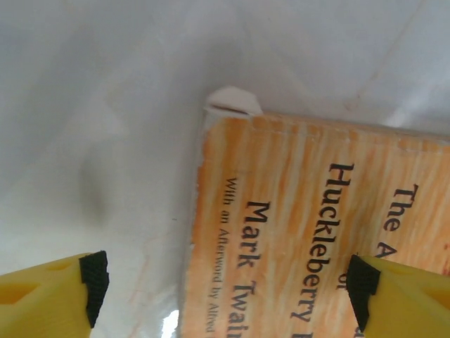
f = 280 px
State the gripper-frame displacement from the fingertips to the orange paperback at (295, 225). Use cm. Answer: right: 2.2 / up: 1.6 / forward: 0.3
